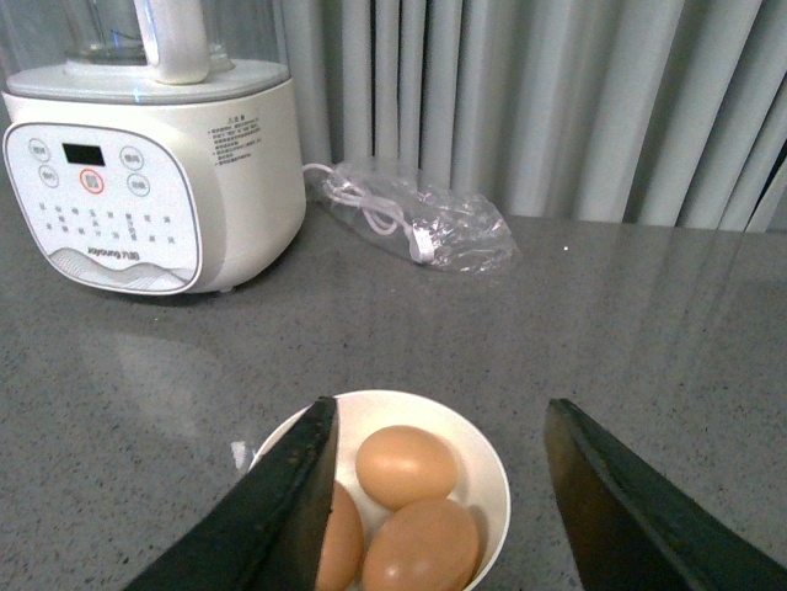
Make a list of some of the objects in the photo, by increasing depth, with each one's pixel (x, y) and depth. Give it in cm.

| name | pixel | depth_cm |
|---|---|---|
| brown egg | [433, 544] | 20.0 |
| brown egg | [342, 550] | 20.5 |
| white bowl | [482, 486] | 23.5 |
| brown egg | [397, 467] | 23.6 |
| white blender | [162, 155] | 33.1 |
| white cable in plastic bag | [391, 203] | 52.5 |

